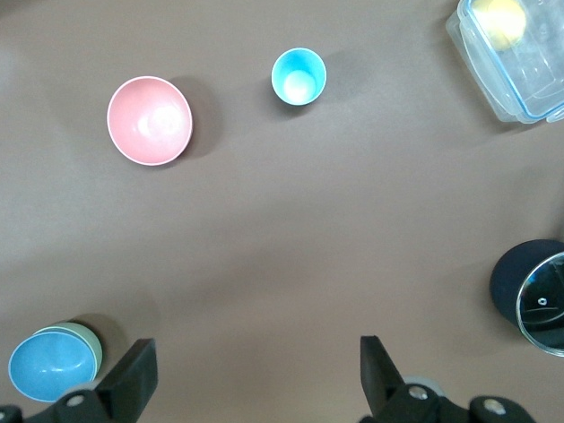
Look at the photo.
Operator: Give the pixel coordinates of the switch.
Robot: Not in frame
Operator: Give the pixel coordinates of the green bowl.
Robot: column 95, row 343
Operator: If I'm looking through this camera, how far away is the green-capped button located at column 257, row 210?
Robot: Green-capped button not found
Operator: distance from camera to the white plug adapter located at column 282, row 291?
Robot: No white plug adapter visible
